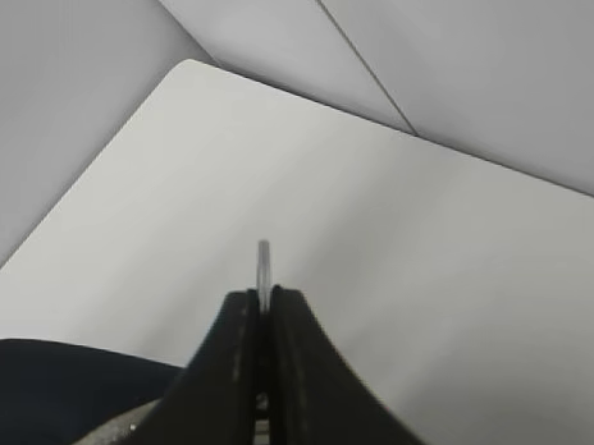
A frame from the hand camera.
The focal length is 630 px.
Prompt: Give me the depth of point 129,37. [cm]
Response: ~74.3 cm

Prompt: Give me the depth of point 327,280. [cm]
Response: ~39.6 cm

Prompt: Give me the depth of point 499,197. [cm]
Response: ~34.8 cm

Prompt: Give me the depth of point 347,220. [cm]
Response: ~41.6 cm

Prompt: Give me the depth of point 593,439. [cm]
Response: ~25.5 cm

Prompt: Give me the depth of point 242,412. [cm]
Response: ~7.8 cm

